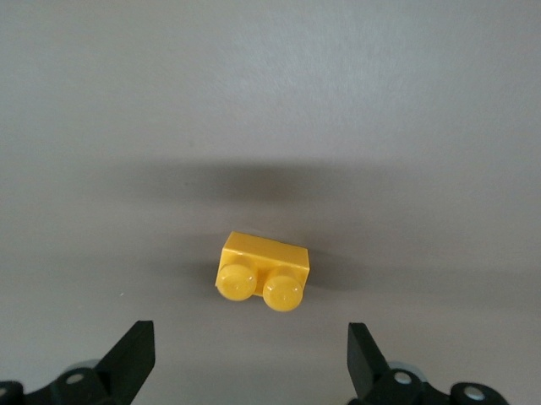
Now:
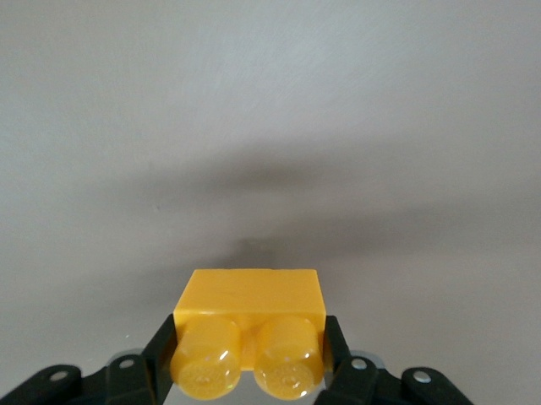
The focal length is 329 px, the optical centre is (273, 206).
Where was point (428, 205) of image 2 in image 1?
[430, 247]
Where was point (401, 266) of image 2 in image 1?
[392, 296]
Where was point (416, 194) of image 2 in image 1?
[423, 234]
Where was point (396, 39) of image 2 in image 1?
[443, 92]
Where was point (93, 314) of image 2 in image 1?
[97, 265]
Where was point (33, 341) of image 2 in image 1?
[33, 276]
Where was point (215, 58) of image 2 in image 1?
[279, 65]
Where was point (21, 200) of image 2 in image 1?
[63, 143]
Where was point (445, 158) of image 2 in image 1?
[458, 209]
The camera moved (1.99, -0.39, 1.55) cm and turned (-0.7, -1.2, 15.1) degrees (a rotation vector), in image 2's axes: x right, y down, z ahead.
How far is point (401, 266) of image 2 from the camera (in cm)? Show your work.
In image 1: (392, 296)
Lens distortion: small
Without the rotation = (392, 296) rotated by (0.7, 1.2, -15.1) degrees = (418, 257)
Shift in x = 418 - 401 = 17 px
Pixels from centre = 418 - 273 = 145 px
Depth = (focal length * move right - pixels from centre * move ahead) / shift = (329 * 1.99 - 145 * 1.55) / 17 = (654.71 - 224.75) / 17 = 429.96 / 17 = 25.3 cm
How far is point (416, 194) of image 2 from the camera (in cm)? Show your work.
In image 1: (423, 234)
Lens distortion: small
Without the rotation = (423, 234) rotated by (0.7, 1.2, -15.1) degrees = (433, 189)
Shift in x = 433 - 416 = 17 px
Pixels from centre = 433 - 273 = 160 px
Depth = (focal length * move right - pixels from centre * move ahead) / shift = (329 * 1.99 - 160 * 1.55) / 17 = (654.71 - 248) / 17 = 406.71 / 17 = 23.9 cm
